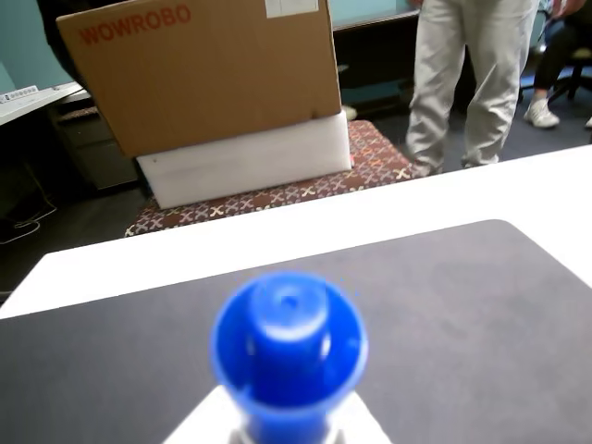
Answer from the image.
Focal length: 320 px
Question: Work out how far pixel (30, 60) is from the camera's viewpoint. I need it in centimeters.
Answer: ~229.2 cm

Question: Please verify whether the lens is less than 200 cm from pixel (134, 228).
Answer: Yep

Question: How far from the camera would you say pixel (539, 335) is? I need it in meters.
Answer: ~0.150 m

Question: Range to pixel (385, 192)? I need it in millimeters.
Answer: ~283 mm

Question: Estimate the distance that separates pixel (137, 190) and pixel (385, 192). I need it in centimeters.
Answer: ~223.4 cm

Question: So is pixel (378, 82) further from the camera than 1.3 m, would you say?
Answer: Yep

